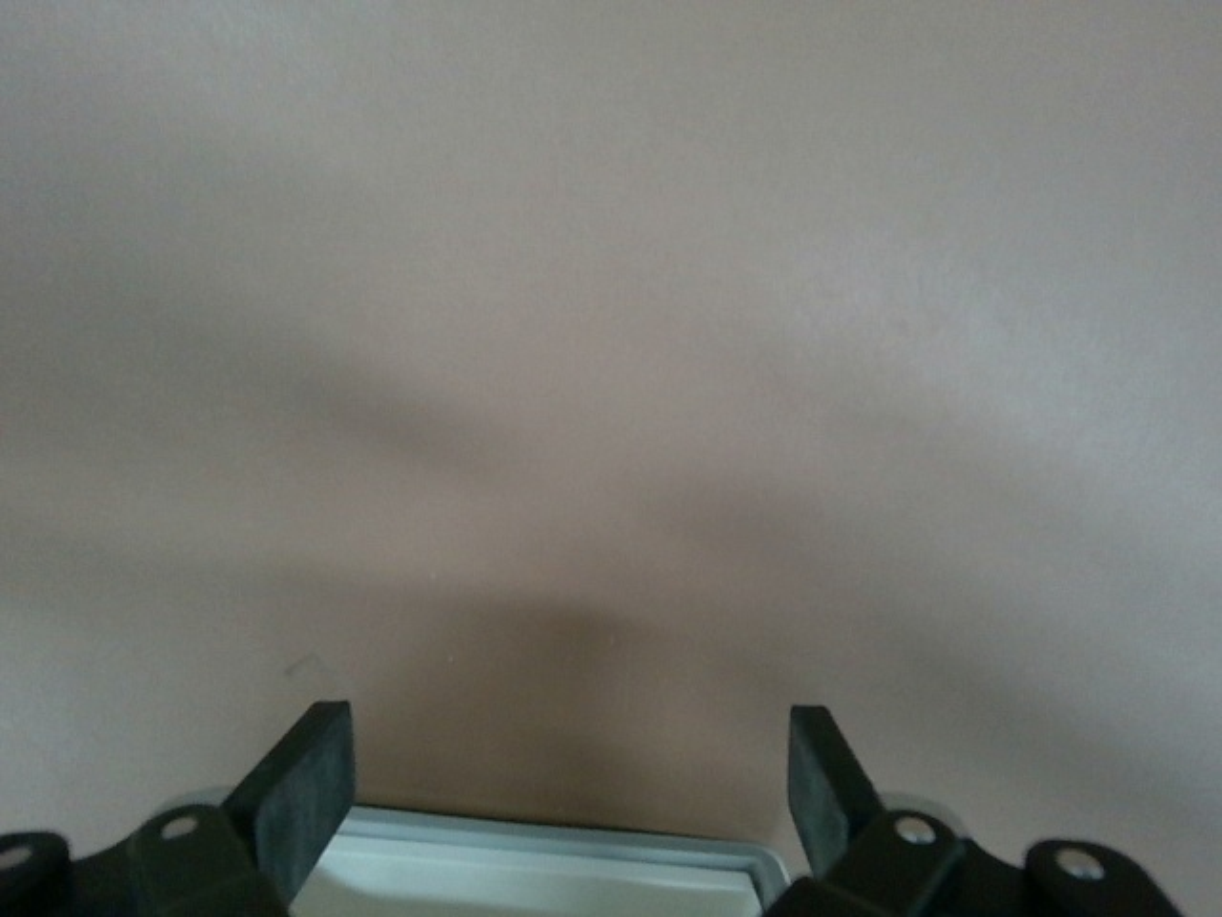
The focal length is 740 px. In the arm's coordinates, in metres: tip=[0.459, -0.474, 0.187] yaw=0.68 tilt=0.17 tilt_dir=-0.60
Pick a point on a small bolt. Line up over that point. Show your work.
Small bolt: pixel (1075, 860)
Spot straight below the gripper: (574, 499)
Gap right in the picture ≈ 0.068 m
Gap up in the picture ≈ 0.026 m, after correcting for the viewing angle (in raw pixels, the point is below the landing spot)
Picture right, in the arm's axes = (cos(yaw), sin(yaw)) = (cos(0.68), sin(0.68)) = (0.778, 0.629)
Picture up, in the arm's axes = (-sin(yaw), cos(yaw)) = (-0.629, 0.778)
Move = gap right * picture right + gap up * picture up = 0.068 * (0.778, 0.629) + 0.026 * (-0.629, 0.778) = (0.037, 0.063) m
Target = tip + move = (0.459, -0.474) + (0.037, 0.063) = (0.496, -0.411) m
Distance to move = sqrt(0.037^2 + 0.063^2) = 0.073 m
Lined up already (within 0.02 m)? 0.073 >= 0.02, so no
